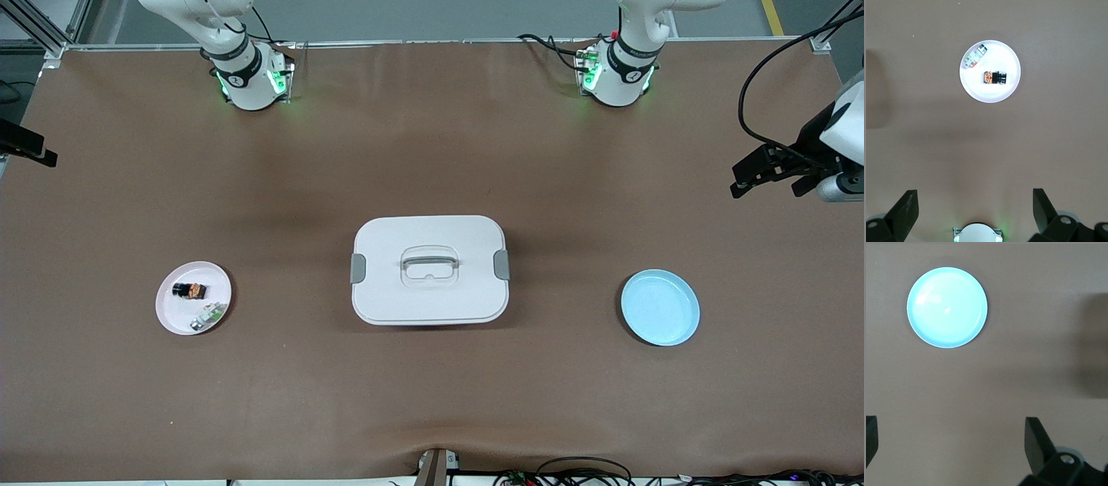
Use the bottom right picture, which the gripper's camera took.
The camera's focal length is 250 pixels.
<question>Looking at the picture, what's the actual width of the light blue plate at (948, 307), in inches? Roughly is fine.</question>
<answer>7 in</answer>
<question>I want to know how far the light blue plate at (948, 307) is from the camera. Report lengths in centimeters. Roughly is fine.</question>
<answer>59 cm</answer>
